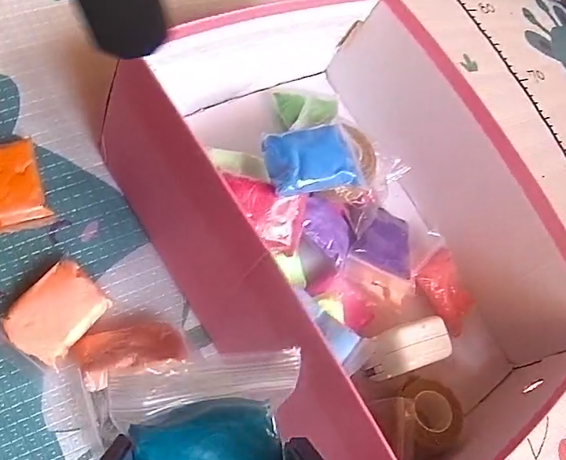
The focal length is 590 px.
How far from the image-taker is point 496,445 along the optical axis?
29.4 cm

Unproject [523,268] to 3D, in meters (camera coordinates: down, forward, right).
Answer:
(0.022, 0.389, 0.171)

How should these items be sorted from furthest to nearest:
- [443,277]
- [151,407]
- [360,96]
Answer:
[360,96] > [443,277] > [151,407]

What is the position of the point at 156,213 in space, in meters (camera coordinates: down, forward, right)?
(-0.010, 0.332, -0.072)

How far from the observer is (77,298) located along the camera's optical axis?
30.5cm

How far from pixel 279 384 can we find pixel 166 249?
21.9cm

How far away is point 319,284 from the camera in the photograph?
37.2 cm

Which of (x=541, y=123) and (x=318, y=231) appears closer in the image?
(x=318, y=231)

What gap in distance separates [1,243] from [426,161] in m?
0.297

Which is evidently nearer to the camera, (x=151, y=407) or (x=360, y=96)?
(x=151, y=407)

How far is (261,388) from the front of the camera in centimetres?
13.5

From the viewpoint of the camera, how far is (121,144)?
33.3cm

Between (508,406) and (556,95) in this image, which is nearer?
(508,406)

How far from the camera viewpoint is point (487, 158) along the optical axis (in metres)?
0.382

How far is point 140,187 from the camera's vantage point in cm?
33.6

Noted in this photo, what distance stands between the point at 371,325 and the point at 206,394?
0.846 feet

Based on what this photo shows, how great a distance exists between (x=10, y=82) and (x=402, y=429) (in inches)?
13.49

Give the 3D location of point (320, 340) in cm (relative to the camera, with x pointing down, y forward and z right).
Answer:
(4.7, 25.0, 1.6)

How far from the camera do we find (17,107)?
36.1 centimetres

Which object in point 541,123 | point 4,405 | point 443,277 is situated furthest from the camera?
point 541,123

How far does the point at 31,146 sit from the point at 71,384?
148 millimetres

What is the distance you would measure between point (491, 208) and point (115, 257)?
25.5cm

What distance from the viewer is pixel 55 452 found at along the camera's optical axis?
11.09 inches
